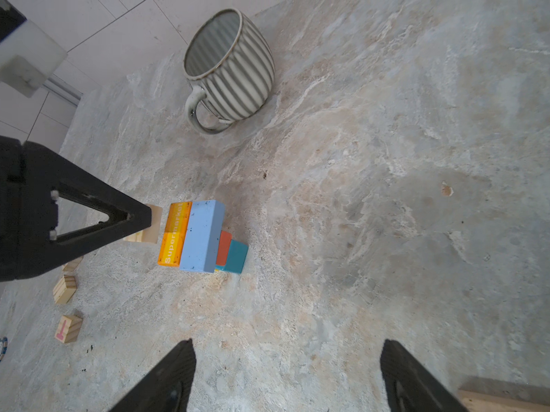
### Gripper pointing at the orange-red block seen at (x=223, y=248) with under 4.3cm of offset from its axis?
No.

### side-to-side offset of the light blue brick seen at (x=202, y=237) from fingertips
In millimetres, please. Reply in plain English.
The off-center distance of the light blue brick seen at (x=202, y=237) from the gripper centerline is 71mm to the left.

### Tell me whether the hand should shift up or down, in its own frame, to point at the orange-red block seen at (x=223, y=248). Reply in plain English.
To aim directly at the orange-red block seen at (x=223, y=248), the end effector must shift, in its own frame, down.

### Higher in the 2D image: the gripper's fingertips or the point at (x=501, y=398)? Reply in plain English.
In the 2D image, the gripper's fingertips appear higher than the point at (x=501, y=398).

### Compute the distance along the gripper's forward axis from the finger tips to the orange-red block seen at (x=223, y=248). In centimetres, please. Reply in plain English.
Moving straight along its axis, the tool tip reaches the level of the orange-red block seen at (x=223, y=248) after 12.4cm.

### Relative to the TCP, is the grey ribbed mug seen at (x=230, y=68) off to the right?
No.

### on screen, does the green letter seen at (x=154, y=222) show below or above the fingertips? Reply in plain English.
In the image, the green letter seen at (x=154, y=222) is above the fingertips.

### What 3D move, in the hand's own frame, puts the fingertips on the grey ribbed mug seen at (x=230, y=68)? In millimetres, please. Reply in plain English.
In the gripper's frame, the offset from the fingertips to the grey ribbed mug seen at (x=230, y=68) is 54mm to the left, 113mm up and 219mm forward.

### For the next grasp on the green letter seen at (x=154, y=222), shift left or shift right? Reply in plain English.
Compared with the jaws, the green letter seen at (x=154, y=222) is off to the left.

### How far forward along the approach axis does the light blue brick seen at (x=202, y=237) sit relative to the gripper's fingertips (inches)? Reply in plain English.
The approach-axis offset between the TCP and the light blue brick seen at (x=202, y=237) is 4.5in.

